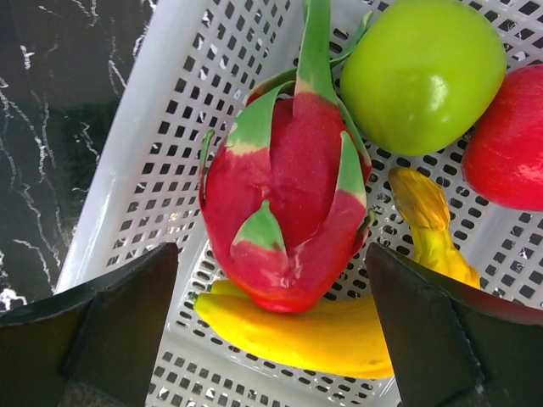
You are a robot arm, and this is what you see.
(1) From the camera, how far is the white basket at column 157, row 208?
Solution: It's 182 millimetres away.
(2) Must the end effector translate rightward to align with the white basket? (Y/N)
Solution: N
